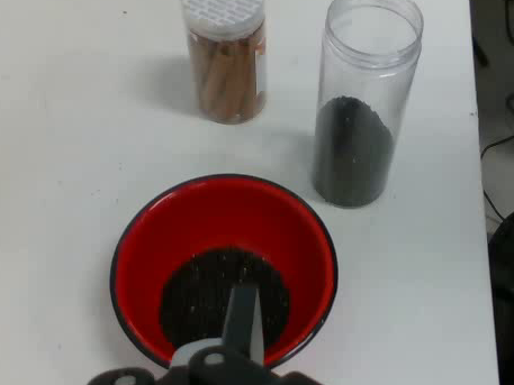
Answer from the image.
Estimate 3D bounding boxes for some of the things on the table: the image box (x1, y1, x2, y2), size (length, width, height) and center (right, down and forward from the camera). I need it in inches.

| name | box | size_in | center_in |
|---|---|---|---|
| red bowl | [110, 175, 337, 367] | [5.9, 5.4, 2.4] | [-0.8, 2.5, 19.3] |

